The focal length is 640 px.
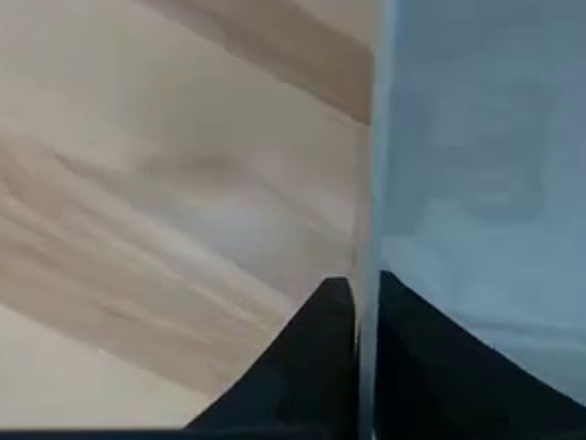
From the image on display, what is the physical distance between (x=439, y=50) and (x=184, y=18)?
0.060 meters

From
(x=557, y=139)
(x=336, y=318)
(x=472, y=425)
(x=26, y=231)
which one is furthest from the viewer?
(x=26, y=231)

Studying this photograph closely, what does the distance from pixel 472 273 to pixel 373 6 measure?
6.9 cm

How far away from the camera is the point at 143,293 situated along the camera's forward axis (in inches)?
6.78

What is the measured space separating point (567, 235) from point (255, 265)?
0.078 meters

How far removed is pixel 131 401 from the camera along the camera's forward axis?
183mm

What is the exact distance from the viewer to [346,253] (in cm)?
16.6

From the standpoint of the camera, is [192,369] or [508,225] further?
[192,369]

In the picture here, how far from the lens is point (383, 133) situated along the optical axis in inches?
5.89

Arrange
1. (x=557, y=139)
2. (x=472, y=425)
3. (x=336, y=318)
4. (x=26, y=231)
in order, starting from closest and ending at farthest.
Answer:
1. (x=472, y=425)
2. (x=336, y=318)
3. (x=557, y=139)
4. (x=26, y=231)

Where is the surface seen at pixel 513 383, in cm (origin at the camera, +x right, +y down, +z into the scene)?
(2.3, 1.7, 6.8)

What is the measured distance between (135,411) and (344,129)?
0.100m

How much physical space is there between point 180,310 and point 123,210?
1.23 inches

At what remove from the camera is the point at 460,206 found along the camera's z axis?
15.4cm

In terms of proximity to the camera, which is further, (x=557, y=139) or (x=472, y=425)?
(x=557, y=139)

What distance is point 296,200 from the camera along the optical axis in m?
0.162

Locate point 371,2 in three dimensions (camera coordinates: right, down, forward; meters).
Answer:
(0.018, -0.050, 0.146)

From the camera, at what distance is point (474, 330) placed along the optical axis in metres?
0.162

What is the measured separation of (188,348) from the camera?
177 mm

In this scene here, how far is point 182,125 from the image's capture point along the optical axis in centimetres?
15.7

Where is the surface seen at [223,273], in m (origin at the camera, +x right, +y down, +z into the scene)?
(-0.018, 0.014, 0.169)

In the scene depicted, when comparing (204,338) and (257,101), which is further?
(204,338)

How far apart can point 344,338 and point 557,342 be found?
0.341 ft
